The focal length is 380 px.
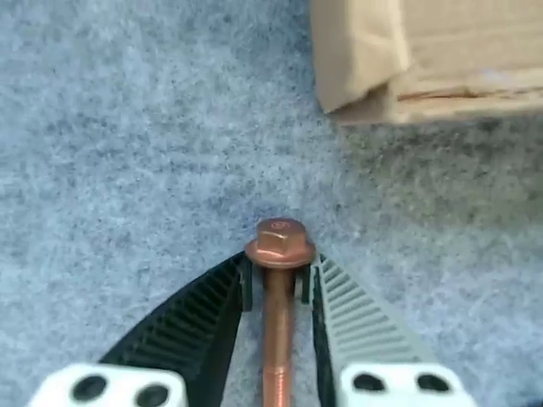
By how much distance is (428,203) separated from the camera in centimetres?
11.3

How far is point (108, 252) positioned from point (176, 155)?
0.04 metres

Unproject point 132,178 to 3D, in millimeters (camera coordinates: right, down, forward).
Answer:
(-42, -8, 117)

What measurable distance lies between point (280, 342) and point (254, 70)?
0.08 metres

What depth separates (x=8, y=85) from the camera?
0.11 meters

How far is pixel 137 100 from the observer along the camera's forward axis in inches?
4.41

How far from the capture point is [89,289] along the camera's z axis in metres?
0.12

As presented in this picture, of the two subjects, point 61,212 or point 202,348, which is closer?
point 202,348

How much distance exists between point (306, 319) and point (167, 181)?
2.40 inches

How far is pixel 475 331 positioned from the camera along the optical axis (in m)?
0.12

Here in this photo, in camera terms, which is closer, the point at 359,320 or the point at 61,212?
the point at 359,320

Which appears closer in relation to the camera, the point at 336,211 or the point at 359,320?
the point at 359,320

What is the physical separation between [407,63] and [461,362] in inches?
4.41

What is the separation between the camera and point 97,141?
11.5 centimetres

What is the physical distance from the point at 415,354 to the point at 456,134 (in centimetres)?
6.2

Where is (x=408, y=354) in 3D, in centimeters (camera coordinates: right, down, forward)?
(2.9, 3.2, 8.1)

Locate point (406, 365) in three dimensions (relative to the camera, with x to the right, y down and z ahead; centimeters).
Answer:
(2.7, 3.3, 7.8)

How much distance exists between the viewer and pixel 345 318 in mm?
91

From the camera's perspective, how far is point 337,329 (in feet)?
0.29

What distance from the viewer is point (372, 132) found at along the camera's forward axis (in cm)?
11.0

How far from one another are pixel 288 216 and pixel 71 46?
3.14 inches
